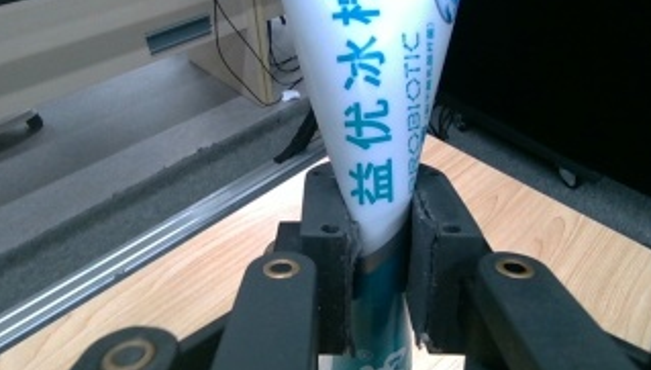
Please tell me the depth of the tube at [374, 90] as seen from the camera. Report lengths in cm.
7.7 cm.

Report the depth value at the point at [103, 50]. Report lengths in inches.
47.9 in.

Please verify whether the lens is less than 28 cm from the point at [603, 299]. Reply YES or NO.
NO.

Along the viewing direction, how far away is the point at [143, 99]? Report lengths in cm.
177.1 cm.

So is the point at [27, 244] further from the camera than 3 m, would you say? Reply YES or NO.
NO.

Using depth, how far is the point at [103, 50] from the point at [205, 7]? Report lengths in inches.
13.1 in.

